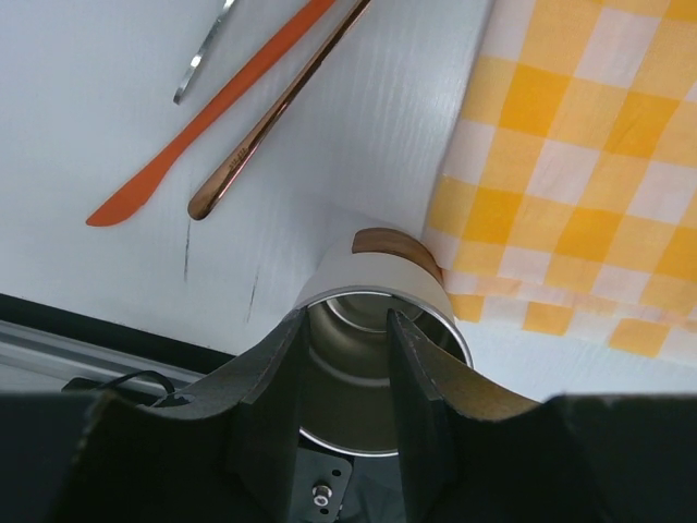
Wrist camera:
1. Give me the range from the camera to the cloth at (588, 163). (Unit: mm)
about 192 millimetres
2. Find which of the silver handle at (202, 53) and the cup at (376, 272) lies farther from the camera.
the silver handle
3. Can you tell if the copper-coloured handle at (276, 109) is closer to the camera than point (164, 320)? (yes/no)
yes
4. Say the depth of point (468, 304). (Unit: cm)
about 22.2 centimetres
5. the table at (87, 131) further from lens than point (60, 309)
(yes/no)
no
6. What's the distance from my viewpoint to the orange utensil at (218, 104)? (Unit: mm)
about 202 millimetres
